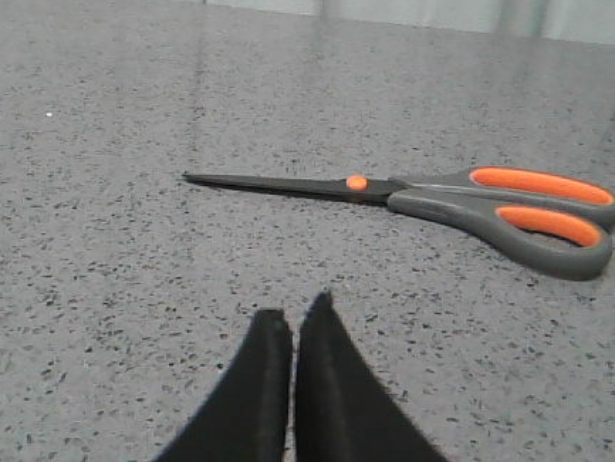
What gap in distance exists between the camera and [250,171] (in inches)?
13.57

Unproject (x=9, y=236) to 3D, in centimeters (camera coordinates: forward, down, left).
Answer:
(27.5, 0.2, 11.7)

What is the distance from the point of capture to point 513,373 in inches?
9.40

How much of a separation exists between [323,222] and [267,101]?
14.1 cm

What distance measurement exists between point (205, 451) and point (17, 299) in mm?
190

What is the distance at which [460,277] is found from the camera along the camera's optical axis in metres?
0.285

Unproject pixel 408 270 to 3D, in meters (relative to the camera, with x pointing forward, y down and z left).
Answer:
(0.284, 0.016, -0.040)

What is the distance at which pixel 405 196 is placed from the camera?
31.9cm

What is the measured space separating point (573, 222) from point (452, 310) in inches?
3.27

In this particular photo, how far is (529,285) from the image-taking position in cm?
28.6

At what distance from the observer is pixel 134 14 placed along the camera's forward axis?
55.6 centimetres

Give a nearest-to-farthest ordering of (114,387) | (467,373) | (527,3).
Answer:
(114,387)
(467,373)
(527,3)

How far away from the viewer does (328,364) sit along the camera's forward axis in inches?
3.75

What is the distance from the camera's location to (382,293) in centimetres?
26.9

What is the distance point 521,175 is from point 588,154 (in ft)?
0.283

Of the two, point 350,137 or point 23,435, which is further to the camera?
point 350,137

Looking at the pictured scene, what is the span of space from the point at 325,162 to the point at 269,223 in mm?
71

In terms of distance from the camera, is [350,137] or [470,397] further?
[350,137]

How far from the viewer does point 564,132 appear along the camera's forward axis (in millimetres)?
430

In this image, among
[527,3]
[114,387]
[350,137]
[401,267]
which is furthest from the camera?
[527,3]

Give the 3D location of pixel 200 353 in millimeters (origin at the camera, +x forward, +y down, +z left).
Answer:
(231, 39, 34)

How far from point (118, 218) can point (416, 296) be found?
0.416 feet

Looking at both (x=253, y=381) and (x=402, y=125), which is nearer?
(x=253, y=381)
